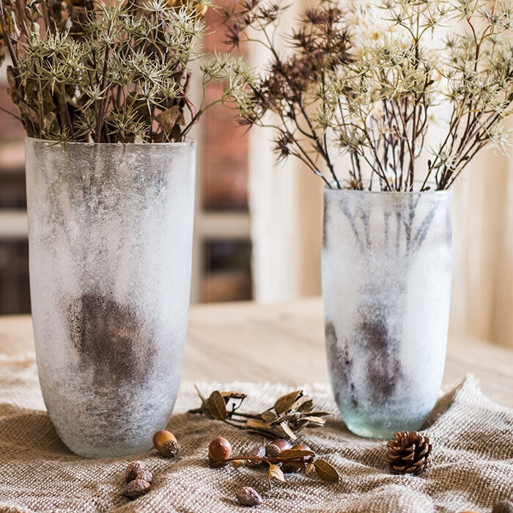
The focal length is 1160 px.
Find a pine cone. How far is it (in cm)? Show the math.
Position in the image: (409, 453)
Opposite edges: (389, 462), (429, 443)
Size in pixels = sqrt((429 - 389)^2 + (462 - 443)^2) = 44 px
Actual size ≈ 3.9 cm
Depth = focal length * actual size / size in pixels = 1160 * 3.9 / 44 = 102.8 cm
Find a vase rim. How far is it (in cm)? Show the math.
Position in the image: (116, 144)
Opposite edges: (25, 138), (195, 144)
Size in pixels = sqrt((195 - 25)^2 + (144 - 138)^2) = 170 px
Actual size ≈ 15.5 cm
Depth = focal length * actual size / size in pixels = 1160 * 15.5 / 170 = 105.8 cm
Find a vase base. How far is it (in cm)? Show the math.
Position in the image: (379, 429)
Opposite edges: (347, 428), (418, 429)
Size in pixels = sqrt((418 - 347)^2 + (429 - 428)^2) = 71 px
Actual size ≈ 6.8 cm
Depth = focal length * actual size / size in pixels = 1160 * 6.8 / 71 = 111.1 cm
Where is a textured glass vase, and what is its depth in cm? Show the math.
Position in the image: (109, 286)
Opposite edges: (109, 455), (111, 145)
Size in pixels = sqrt((111 - 109)^2 + (455 - 145)^2) = 310 px
Actual size ≈ 27.4 cm
Depth = focal length * actual size / size in pixels = 1160 * 27.4 / 310 = 102.5 cm
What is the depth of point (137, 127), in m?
1.001
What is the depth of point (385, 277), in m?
1.069
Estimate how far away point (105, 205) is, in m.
1.001
